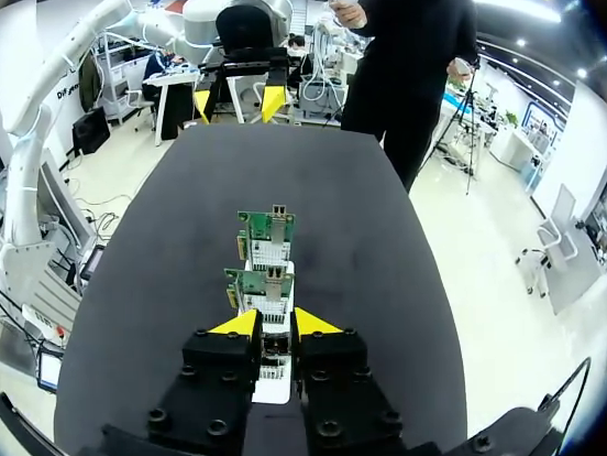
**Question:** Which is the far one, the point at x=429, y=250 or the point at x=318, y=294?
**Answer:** The point at x=429, y=250

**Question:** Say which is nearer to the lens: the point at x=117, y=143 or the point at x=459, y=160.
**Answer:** The point at x=117, y=143

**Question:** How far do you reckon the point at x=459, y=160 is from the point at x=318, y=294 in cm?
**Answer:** 320 cm

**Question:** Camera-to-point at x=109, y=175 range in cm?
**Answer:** 169 cm

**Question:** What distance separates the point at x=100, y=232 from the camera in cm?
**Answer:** 124 cm

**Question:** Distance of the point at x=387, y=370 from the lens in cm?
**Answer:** 27 cm

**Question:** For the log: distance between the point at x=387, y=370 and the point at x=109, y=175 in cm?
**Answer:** 261 cm

